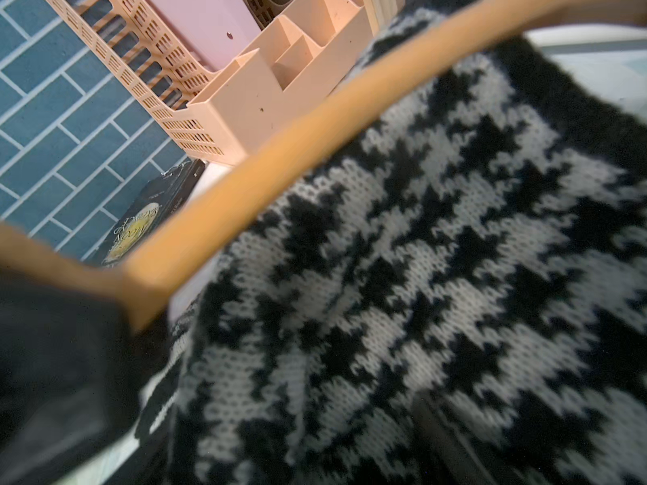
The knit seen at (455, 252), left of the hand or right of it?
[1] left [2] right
[2]

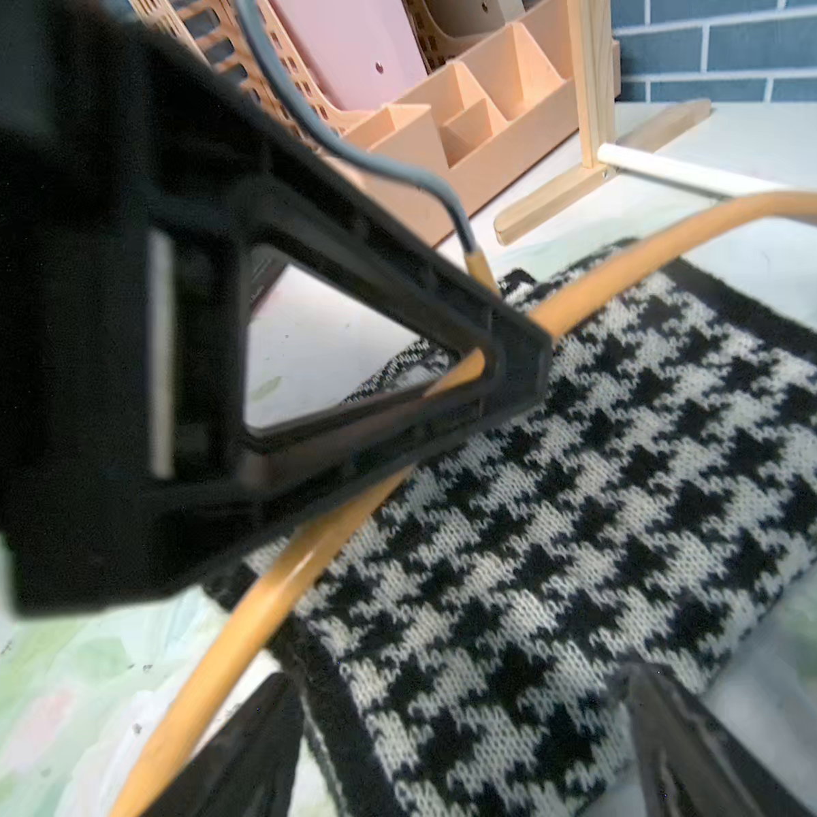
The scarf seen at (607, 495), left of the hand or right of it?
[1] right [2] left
[1]

